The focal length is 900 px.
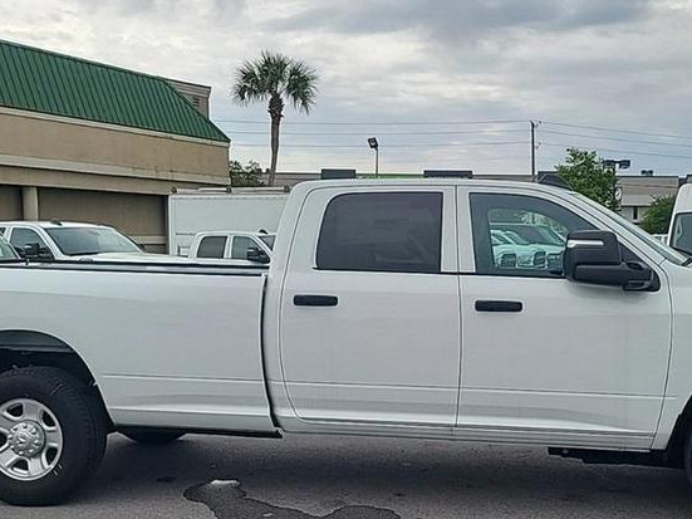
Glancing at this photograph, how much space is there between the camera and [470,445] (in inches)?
269

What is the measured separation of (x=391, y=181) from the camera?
5400mm

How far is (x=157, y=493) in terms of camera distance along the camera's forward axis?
5.75 m

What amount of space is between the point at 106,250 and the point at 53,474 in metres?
9.98

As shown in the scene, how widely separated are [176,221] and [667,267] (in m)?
19.6

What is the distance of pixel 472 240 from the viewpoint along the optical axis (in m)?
5.15

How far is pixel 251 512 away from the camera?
209 inches

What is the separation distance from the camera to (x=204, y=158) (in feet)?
104

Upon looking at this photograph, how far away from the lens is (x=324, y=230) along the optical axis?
537cm

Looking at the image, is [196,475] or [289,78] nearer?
[196,475]

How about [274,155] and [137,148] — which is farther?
[274,155]

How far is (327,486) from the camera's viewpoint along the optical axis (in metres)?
5.80

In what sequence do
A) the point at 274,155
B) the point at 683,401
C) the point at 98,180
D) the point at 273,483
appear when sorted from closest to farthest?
1. the point at 683,401
2. the point at 273,483
3. the point at 98,180
4. the point at 274,155

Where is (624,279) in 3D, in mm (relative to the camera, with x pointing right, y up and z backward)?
(1495, -107, -4741)

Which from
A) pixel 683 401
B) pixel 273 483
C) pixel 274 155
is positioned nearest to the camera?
pixel 683 401

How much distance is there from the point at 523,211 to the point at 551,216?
17 centimetres

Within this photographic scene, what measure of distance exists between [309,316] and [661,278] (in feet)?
6.50

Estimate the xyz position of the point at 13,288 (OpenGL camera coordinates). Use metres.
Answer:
(-2.01, -0.18, -5.61)

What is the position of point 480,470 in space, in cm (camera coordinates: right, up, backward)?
(93, -146, -613)

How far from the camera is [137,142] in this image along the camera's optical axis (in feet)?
94.4

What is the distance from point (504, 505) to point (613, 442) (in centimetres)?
83

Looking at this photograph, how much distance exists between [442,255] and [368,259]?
0.44 m

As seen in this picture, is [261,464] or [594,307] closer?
[594,307]
